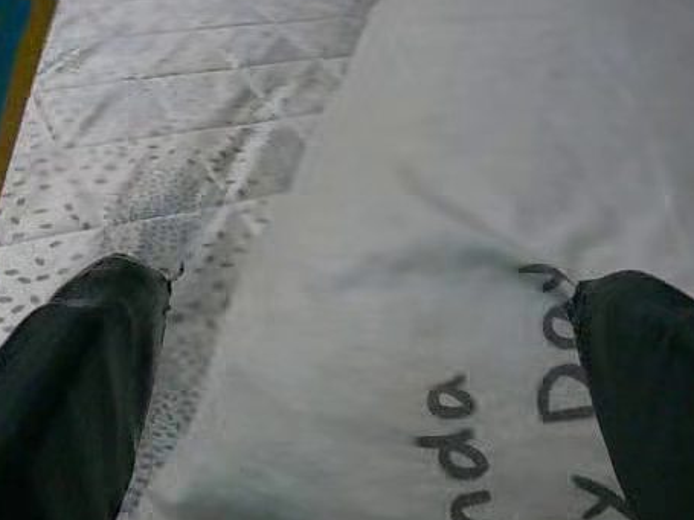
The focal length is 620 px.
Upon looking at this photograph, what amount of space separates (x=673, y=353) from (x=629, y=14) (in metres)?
0.338

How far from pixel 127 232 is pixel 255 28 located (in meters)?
0.374

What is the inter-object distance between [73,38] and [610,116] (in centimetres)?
54.4

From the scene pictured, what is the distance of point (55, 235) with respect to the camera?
0.404 meters

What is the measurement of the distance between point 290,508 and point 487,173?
15.0 cm

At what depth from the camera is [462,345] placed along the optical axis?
212 mm

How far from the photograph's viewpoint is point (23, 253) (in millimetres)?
388

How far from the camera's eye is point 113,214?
1.405 ft

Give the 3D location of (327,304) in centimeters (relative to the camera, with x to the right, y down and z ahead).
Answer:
(-0.8, 1.7, 23.9)

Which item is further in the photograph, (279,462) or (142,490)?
(142,490)

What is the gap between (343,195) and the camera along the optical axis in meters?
0.283

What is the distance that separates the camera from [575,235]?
8.80 inches

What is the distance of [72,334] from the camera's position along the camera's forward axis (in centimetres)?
6.9

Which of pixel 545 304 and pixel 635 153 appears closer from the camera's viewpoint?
pixel 545 304

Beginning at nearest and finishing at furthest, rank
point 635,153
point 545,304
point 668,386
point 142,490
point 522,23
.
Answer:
point 668,386 → point 545,304 → point 635,153 → point 142,490 → point 522,23

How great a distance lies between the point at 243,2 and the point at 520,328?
2.174 ft

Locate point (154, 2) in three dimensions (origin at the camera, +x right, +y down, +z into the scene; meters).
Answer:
(-0.223, -0.299, 0.714)

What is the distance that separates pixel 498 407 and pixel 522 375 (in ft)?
0.043

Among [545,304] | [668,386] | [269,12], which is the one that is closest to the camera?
[668,386]

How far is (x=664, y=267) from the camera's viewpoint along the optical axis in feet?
0.682

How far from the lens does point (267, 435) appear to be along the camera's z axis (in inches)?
8.80

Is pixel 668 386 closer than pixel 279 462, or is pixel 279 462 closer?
pixel 668 386

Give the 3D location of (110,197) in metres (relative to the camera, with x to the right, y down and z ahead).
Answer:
(-0.170, -0.045, 0.442)
